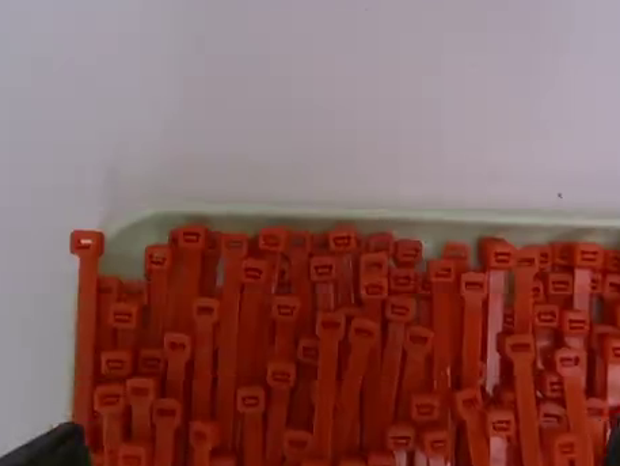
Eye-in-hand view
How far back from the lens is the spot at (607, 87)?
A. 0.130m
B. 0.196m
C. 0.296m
B
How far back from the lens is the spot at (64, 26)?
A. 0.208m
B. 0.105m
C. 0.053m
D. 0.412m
A
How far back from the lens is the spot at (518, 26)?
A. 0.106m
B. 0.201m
B
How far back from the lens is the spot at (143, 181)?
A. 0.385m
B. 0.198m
B
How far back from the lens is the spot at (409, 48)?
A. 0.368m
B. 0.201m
B
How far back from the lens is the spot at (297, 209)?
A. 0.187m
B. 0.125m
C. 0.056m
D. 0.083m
A
